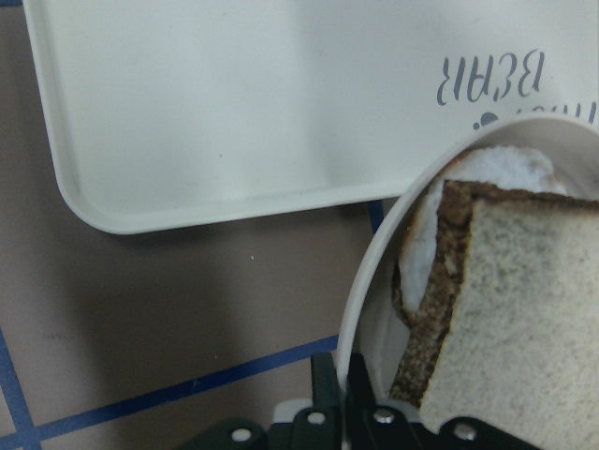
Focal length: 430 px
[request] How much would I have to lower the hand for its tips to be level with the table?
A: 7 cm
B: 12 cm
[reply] B
